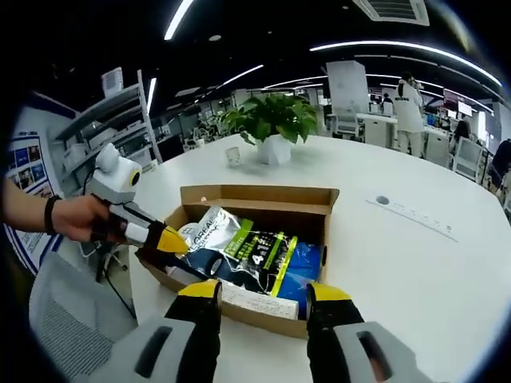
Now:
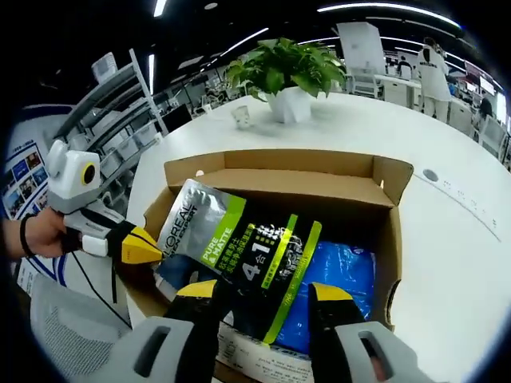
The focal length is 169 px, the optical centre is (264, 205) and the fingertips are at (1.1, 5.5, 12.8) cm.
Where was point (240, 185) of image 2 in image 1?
[238, 205]
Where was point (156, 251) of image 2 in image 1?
[185, 246]
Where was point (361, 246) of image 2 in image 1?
[312, 242]
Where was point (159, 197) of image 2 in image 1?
[175, 211]
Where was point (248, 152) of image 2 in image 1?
[240, 186]
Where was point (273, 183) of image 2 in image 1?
[258, 205]
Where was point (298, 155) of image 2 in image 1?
[276, 190]
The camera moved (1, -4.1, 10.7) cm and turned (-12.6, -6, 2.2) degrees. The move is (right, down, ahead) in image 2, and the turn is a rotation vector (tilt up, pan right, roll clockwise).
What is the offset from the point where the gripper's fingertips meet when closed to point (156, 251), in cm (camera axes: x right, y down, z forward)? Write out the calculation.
Same point in image 1: (185, 246)
Lens distortion: too large to triangulate
Depth ≈ 15.3 cm
Right of the camera ≈ -11.7 cm
Down from the camera ≈ 5.0 cm
From the fingertips = (right, down, depth) − fingertips = (-11.7, 5.0, 15.3) − (1.1, 5.5, 12.8) = (-12.8, -0.5, 2.5) cm
Between the fingers? no
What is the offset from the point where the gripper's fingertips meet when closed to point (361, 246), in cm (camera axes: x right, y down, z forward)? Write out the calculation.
Same point in image 1: (312, 242)
Lens distortion: too large to triangulate
Depth ≈ 13.5 cm
Right of the camera ≈ 9.0 cm
Down from the camera ≈ 3.8 cm
From the fingertips = (right, down, depth) − fingertips = (9.0, 3.8, 13.5) − (1.1, 5.5, 12.8) = (7.9, -1.7, 0.7) cm
Between the fingers? no
